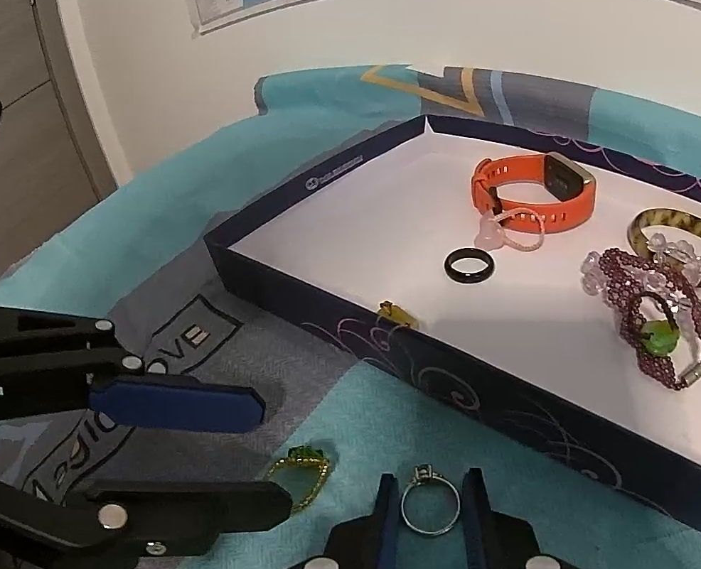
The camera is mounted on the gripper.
<question>camera to the shallow rectangular tray at [567, 427] distance pls
[centimetres]</question>
<answer>9.9</answer>
<question>camera to point [303, 320] distance pls
[centimetres]</question>
<answer>17.7</answer>
<question>camera to the orange rubber watch at [532, 191] distance pls
[centimetres]</question>
<answer>24.0</answer>
<question>camera to point [562, 518] distance pls
[centimetres]</question>
<answer>9.9</answer>
<question>camera to point [532, 438] distance pls
[centimetres]</question>
<answer>11.3</answer>
